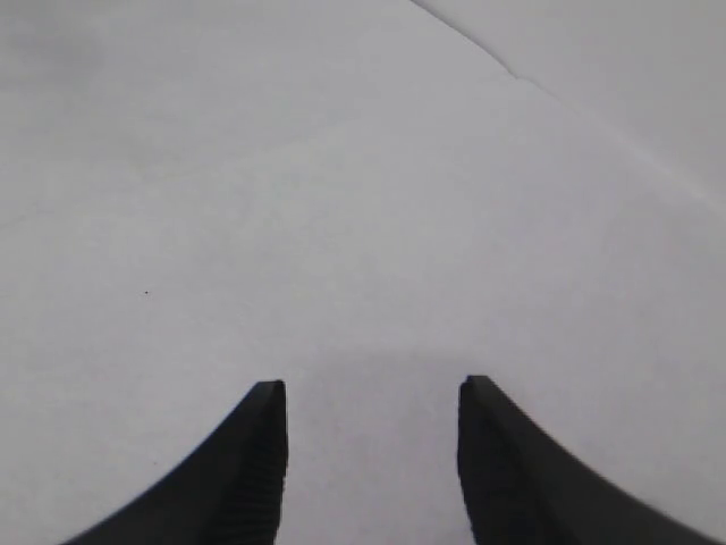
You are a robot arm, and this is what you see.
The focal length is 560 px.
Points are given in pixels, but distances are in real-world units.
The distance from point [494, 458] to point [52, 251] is 24.6 centimetres.
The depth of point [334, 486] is 20.0 centimetres.
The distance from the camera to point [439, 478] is 20.5 centimetres.
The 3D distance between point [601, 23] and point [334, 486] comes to 28.0 centimetres.
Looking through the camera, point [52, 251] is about 26.5 centimetres away.
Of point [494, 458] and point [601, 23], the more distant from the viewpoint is point [601, 23].
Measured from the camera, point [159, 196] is 29.4 centimetres away.
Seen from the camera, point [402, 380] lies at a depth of 23.0 centimetres.
